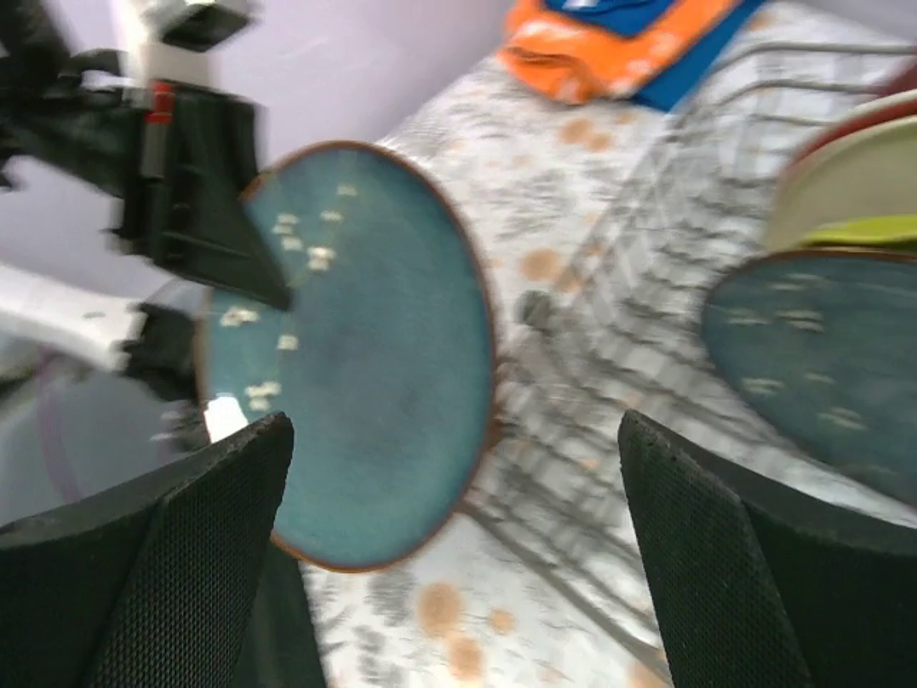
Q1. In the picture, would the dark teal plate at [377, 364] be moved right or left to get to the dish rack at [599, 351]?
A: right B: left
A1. A

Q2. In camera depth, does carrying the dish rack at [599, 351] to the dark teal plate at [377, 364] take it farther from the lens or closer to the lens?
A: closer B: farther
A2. A

